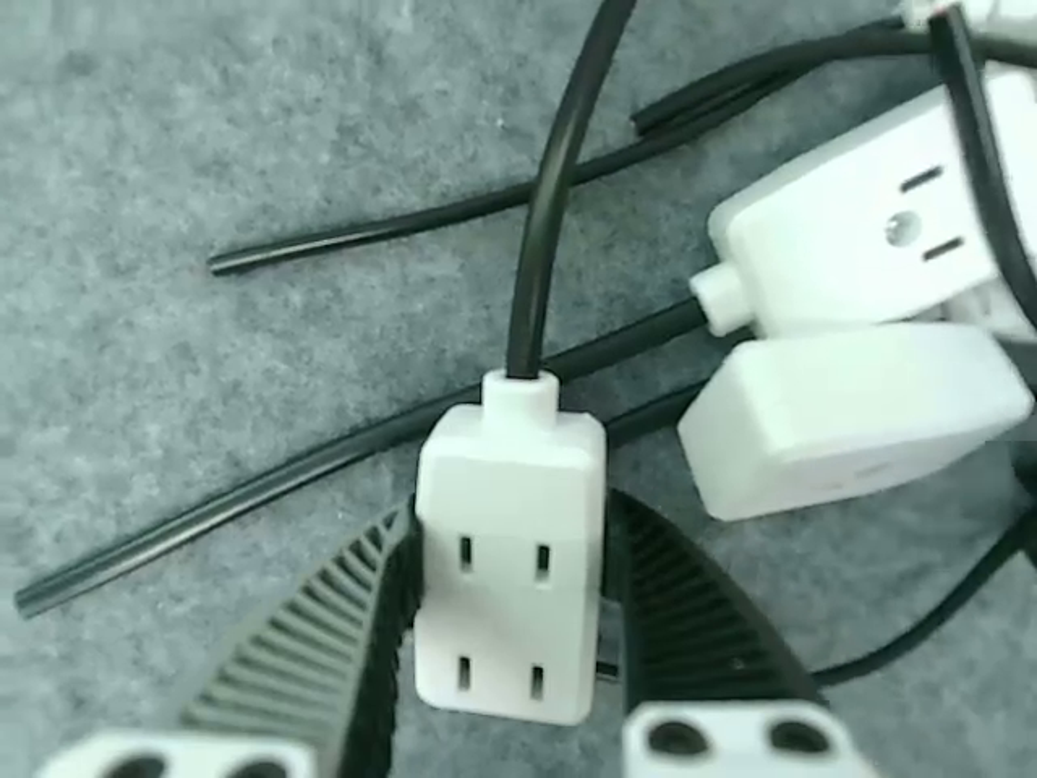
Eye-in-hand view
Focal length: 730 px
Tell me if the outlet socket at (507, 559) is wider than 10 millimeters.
yes

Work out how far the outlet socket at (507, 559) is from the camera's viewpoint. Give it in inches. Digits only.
4.4

